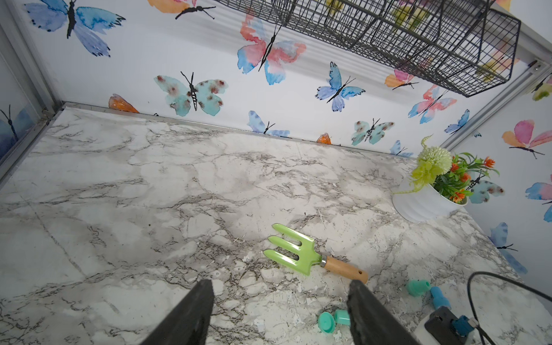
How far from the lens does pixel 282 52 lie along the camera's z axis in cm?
43.4

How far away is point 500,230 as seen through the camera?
2.051 feet

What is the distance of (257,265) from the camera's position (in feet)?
1.069

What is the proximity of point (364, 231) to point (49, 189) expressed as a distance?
57.8 centimetres

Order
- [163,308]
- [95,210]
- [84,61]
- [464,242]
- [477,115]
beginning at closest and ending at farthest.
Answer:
[163,308]
[95,210]
[84,61]
[464,242]
[477,115]

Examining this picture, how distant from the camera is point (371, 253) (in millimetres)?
415

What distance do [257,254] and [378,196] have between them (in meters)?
0.387

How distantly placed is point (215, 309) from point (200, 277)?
0.046 metres

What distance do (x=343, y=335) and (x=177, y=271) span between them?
273mm

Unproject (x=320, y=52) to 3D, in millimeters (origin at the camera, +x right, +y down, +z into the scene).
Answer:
(102, -255, 449)

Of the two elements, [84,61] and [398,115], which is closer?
[84,61]

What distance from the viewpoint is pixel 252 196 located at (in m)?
0.408

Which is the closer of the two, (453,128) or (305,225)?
(305,225)

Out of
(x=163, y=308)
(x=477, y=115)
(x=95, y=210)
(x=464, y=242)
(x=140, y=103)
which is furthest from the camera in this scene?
(x=477, y=115)

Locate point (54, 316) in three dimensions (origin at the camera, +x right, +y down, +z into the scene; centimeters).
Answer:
(-25.3, 15.4, 22.2)

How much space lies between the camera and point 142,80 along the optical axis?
0.421m

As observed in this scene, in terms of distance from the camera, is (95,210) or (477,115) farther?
(477,115)

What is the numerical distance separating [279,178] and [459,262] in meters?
0.502

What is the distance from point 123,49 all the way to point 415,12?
0.593 m

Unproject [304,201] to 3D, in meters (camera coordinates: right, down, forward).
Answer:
(0.065, 0.063, 0.443)

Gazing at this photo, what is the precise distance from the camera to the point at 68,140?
357 mm

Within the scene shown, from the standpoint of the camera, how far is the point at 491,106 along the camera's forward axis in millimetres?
649

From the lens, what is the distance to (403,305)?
365mm
